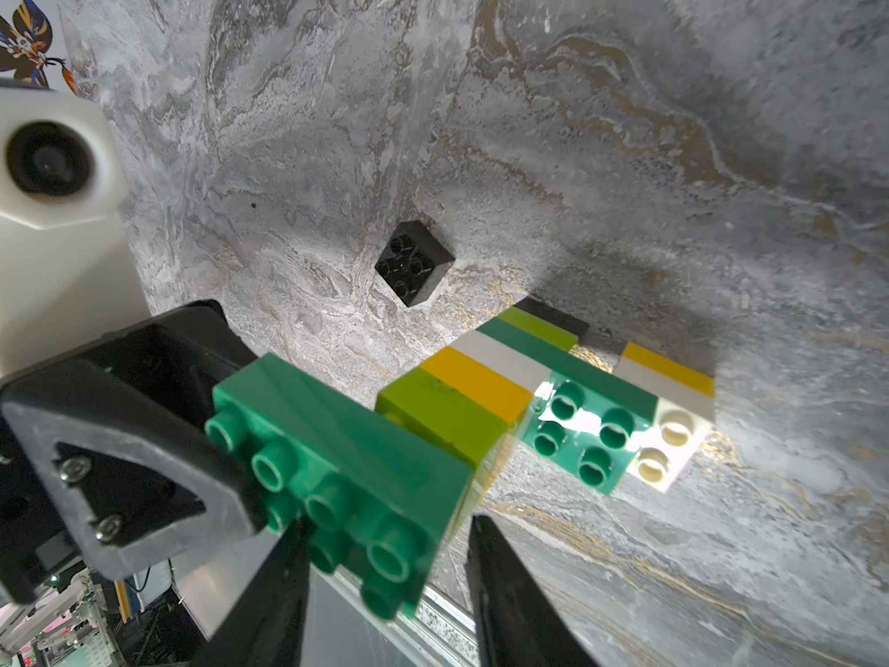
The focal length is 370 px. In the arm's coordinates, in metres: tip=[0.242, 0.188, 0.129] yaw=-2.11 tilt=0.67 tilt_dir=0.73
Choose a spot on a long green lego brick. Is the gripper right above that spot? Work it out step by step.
Long green lego brick: pixel (342, 468)
Spot straight below the gripper: (397, 538)
Error right in the picture ≈ -0.004 m
Error up in the picture ≈ 0.026 m
Picture right, in the arm's axes = (cos(yaw), sin(yaw)) = (cos(-2.11), sin(-2.11)) = (-0.513, -0.858)
Picture up, in the arm's axes = (-sin(yaw), cos(yaw)) = (0.858, -0.513)
Move = error right × picture right + error up × picture up = -0.004 × (-0.513, -0.858) + 0.026 × (0.858, -0.513) = (0.024, -0.010) m
Goal = tip + move = (0.242, 0.188) + (0.024, -0.010) = (0.266, 0.178) m
Length of the move = √(0.024² + (-0.010)²) = 0.026 m
Lined up (within 0.02 m)? 0.026 ≥ 0.02, so no
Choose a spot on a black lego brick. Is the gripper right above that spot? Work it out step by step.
Black lego brick: pixel (413, 265)
Spot straight below the gripper: (397, 538)
Error right in the picture ≈ -0.069 m (measured parallel to the ground, though from here the point appears right of the landing spot)
Error up in the picture ≈ 0.049 m
Picture right, in the arm's axes = (cos(yaw), sin(yaw)) = (cos(-2.11), sin(-2.11)) = (-0.513, -0.858)
Picture up, in the arm's axes = (-sin(yaw), cos(yaw)) = (0.858, -0.513)
Move = error right × picture right + error up × picture up = -0.069 × (-0.513, -0.858) + 0.049 × (0.858, -0.513) = (0.077, 0.034) m
Goal = tip + move = (0.242, 0.188) + (0.077, 0.034) = (0.319, 0.222) m
Length of the move = √(0.077² + 0.034²) = 0.084 m
Lined up (within 0.02 m)? 0.084 ≥ 0.02, so no
